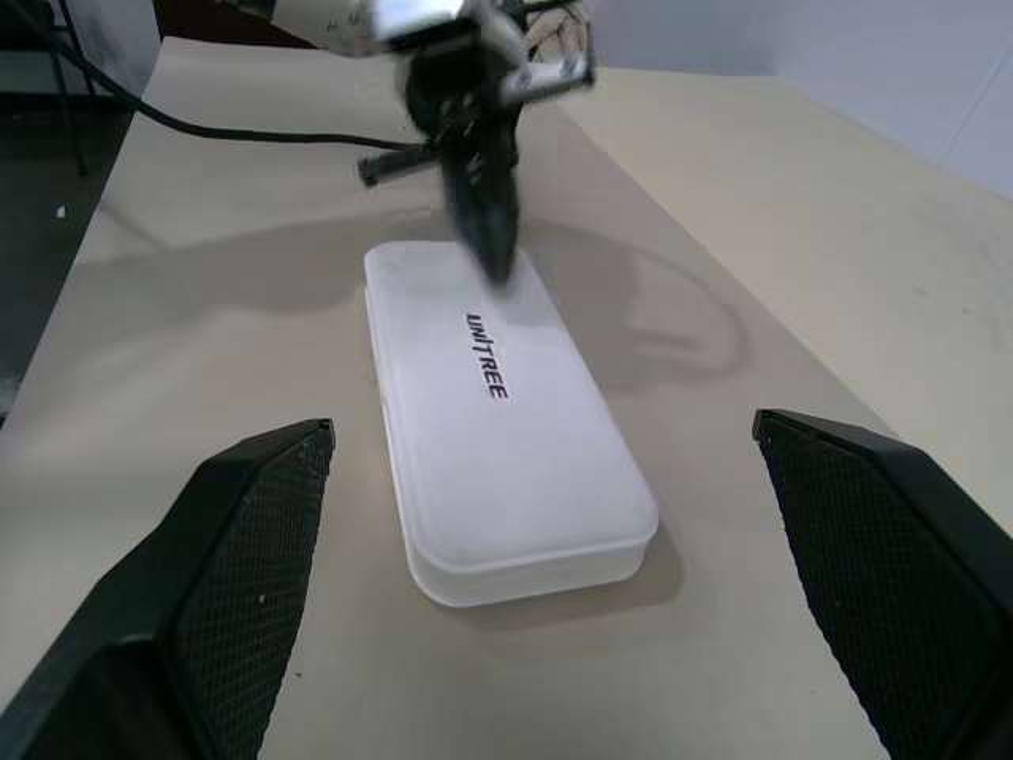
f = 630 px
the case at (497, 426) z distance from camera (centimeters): 22.7
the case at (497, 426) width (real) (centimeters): 8.3
